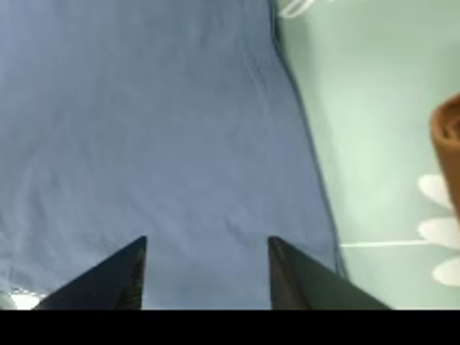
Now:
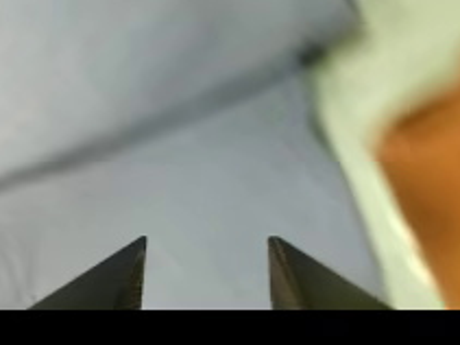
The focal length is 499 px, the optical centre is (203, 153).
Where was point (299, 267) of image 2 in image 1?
on the gripper
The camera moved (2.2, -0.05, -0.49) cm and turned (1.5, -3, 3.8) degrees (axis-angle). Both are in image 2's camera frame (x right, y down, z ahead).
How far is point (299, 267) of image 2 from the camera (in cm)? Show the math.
Match in image 1: it moves with the camera, so can't triangulate
Depth ≈ 16.1 cm
